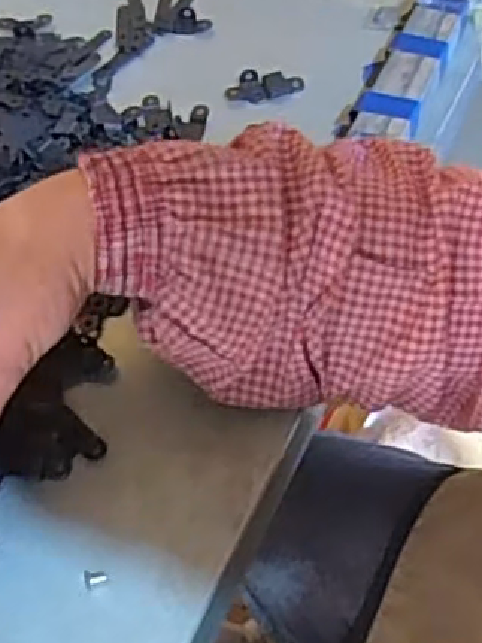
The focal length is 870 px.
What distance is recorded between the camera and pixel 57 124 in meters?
0.496

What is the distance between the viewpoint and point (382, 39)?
1.756 ft

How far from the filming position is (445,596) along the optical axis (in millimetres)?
526

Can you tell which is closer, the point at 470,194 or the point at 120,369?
the point at 470,194

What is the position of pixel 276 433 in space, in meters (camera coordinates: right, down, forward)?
(0.017, 0.049, 0.388)

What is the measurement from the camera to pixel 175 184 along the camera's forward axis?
1.097 feet

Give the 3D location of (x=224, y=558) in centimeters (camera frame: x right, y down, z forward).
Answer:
(-0.6, 9.6, 36.0)

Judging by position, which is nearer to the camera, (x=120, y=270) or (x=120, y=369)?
(x=120, y=270)

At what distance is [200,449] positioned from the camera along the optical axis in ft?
1.276

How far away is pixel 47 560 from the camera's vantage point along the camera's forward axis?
36.5 cm

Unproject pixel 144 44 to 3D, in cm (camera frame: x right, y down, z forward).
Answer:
(-6.1, -17.7, 54.7)

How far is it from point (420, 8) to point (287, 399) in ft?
0.929

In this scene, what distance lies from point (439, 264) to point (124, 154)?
136mm

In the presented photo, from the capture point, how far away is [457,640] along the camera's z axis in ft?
1.721

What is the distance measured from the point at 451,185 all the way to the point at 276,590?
345mm

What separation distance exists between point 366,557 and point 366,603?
0.028 m

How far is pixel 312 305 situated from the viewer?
0.350 meters

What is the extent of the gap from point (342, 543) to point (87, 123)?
305mm

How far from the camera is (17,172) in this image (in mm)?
470

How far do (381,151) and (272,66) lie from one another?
164 millimetres
